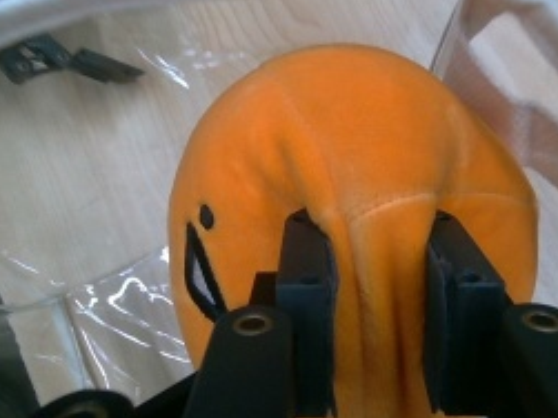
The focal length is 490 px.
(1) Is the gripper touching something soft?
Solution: Yes, it is.
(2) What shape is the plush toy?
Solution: Round, like a ball.
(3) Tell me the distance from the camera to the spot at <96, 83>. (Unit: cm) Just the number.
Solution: 33.5
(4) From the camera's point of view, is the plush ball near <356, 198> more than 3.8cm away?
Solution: yes
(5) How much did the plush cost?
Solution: I can't tell its price from a photo.
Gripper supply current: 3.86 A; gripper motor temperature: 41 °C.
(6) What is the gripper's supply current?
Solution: 3.86 A
